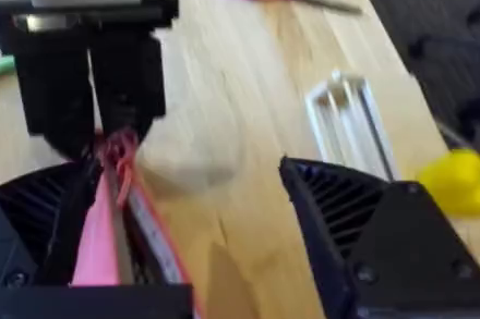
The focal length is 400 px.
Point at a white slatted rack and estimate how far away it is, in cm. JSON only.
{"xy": [347, 112], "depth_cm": 43.2}
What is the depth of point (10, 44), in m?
0.21
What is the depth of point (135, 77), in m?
0.25
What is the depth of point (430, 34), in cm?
199.3
